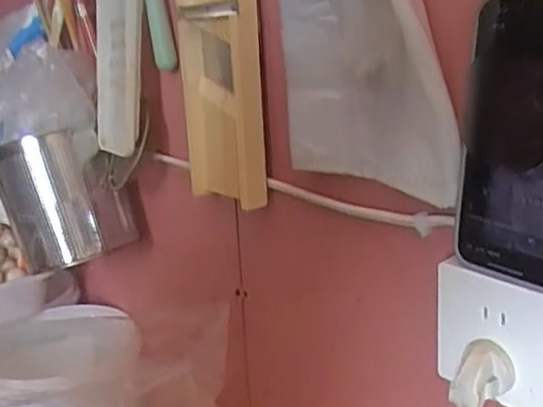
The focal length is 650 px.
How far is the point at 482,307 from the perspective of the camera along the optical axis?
40.9 centimetres

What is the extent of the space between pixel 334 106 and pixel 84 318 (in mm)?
663

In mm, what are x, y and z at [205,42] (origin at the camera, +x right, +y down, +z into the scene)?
(-64, -157, 649)

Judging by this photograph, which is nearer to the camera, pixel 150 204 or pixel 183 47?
pixel 183 47

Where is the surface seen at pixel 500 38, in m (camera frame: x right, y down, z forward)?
(0.132, -0.096, 0.378)

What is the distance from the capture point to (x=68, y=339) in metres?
1.04

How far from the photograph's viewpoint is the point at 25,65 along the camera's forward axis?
755 millimetres

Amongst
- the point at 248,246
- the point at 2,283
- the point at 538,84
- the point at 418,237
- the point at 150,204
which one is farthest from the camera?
the point at 2,283

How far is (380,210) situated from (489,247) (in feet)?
0.39

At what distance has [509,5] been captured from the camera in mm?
363

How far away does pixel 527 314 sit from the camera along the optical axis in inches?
15.04

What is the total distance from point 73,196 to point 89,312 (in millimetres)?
286

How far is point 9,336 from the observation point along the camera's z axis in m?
1.02

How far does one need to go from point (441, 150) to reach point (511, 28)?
0.08 metres

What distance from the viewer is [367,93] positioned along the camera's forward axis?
477mm

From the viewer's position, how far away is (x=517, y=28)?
0.37 meters

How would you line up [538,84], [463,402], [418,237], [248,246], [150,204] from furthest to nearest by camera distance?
[150,204] → [248,246] → [418,237] → [463,402] → [538,84]

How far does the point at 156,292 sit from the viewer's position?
0.92 metres

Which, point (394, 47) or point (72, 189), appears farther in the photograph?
point (72, 189)

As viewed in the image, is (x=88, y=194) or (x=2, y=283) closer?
(x=88, y=194)

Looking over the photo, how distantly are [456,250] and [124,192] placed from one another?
548mm

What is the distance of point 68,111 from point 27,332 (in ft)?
1.33

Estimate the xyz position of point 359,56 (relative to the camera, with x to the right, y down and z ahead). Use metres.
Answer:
(0.059, -0.098, 0.439)
